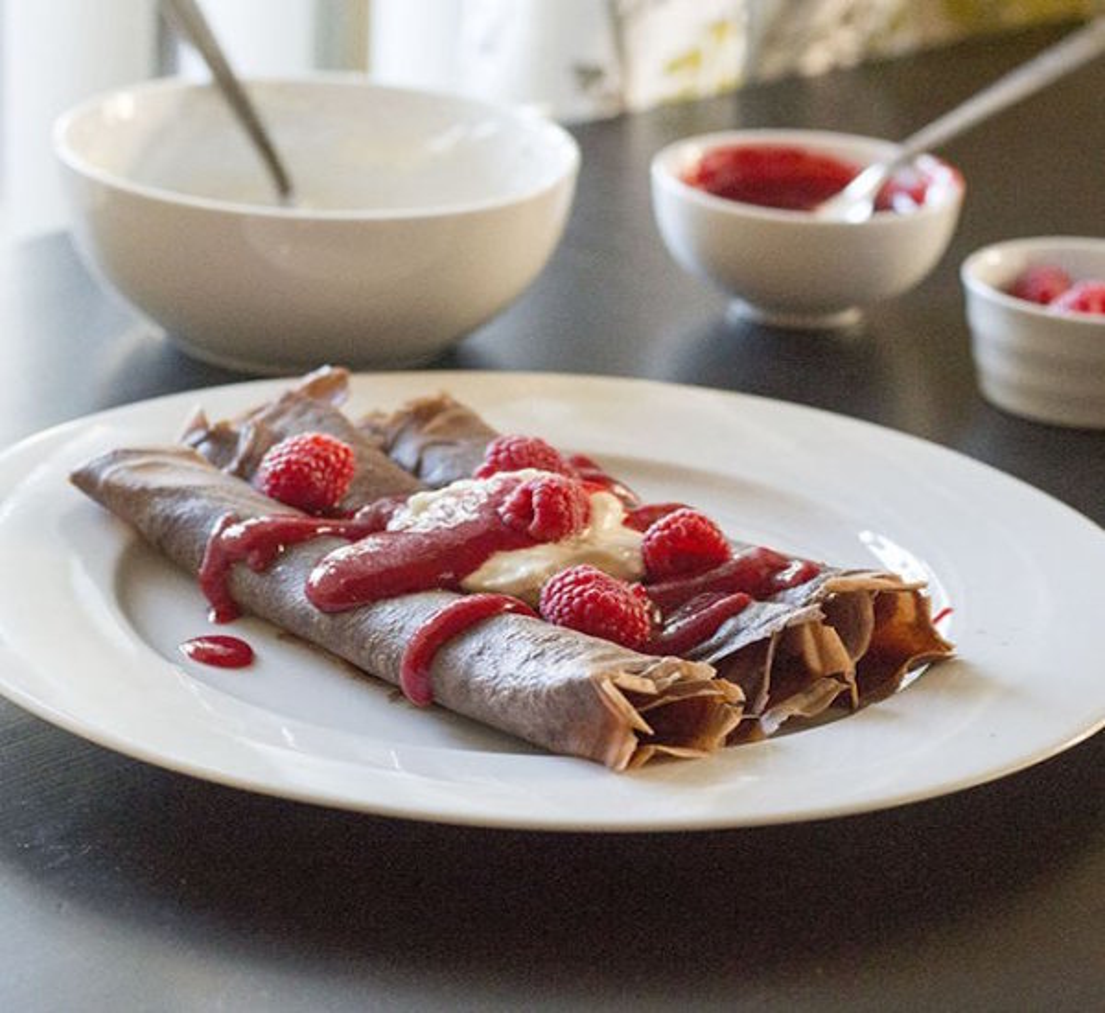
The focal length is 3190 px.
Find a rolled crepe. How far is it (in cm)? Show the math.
Position in the image: (470, 663)
Opposite edges: (72, 476), (713, 746)
Span in pixels = sqrt((713 - 72)**2 + (746 - 476)**2) = 696 px
Physical span ~ 15.4 cm
Depth = focal length * physical span / span in pixels = 3190 * 15.4 / 696 = 70.6 cm
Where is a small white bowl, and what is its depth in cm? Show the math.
Position in the image: (347, 231)
Opposite edges: (74, 209), (560, 223)
Span in pixels = sqrt((560 - 74)**2 + (223 - 209)**2) = 486 px
Physical span ~ 13.8 cm
Depth = focal length * physical span / span in pixels = 3190 * 13.8 / 486 = 90.6 cm
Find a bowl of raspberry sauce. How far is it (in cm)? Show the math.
Position in the image: (781, 227)
Opposite edges: (652, 205), (947, 242)
Span in pixels = sqrt((947 - 652)**2 + (242 - 205)**2) = 297 px
Physical span ~ 9.2 cm
Depth = focal length * physical span / span in pixels = 3190 * 9.2 / 297 = 98.8 cm
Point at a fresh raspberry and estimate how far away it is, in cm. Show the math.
Position in the image: (597, 606)
Opposite edges: (544, 586), (651, 625)
Span in pixels = sqrt((651 - 544)**2 + (625 - 586)**2) = 114 px
Physical span ~ 2.6 cm
Depth = focal length * physical span / span in pixels = 3190 * 2.6 / 114 = 72.8 cm
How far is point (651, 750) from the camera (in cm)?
67.7
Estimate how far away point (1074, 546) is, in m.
0.789
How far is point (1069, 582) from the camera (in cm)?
77.2
